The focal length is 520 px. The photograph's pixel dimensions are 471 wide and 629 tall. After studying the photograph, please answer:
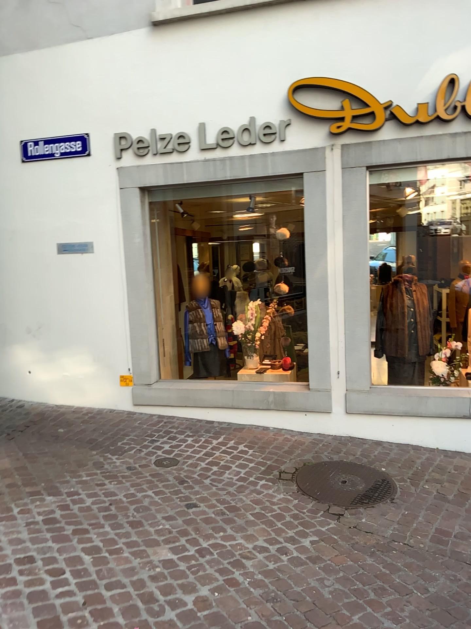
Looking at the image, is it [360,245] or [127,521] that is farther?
[360,245]

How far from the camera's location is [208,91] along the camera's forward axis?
15.1 ft

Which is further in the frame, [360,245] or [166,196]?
[166,196]

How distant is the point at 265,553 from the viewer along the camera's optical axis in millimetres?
2764

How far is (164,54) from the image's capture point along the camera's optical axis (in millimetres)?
4676

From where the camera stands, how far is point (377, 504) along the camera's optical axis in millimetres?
3432

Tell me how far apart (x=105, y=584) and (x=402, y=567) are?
150cm

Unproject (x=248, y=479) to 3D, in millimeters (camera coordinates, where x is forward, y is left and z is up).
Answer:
(3734, -81, -1189)

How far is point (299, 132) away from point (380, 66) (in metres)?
0.81

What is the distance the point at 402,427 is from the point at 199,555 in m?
2.41

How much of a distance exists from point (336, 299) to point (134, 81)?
2723 mm

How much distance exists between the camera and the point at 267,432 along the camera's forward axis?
4703mm

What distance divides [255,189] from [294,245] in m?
0.65

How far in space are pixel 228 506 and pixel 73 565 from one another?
107 cm

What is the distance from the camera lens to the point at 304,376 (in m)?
4.93

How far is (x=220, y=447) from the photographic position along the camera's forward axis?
14.2 feet

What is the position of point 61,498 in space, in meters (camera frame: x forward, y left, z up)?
(3.23, 1.08, -1.15)

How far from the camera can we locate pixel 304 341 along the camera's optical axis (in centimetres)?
491

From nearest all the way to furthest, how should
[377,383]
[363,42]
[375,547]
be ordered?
[375,547] < [363,42] < [377,383]

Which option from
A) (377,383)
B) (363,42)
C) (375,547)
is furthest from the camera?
(377,383)

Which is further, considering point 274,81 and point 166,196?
point 166,196

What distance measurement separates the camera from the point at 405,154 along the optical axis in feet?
14.0

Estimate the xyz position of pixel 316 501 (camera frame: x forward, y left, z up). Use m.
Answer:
(3.45, -0.53, -1.25)
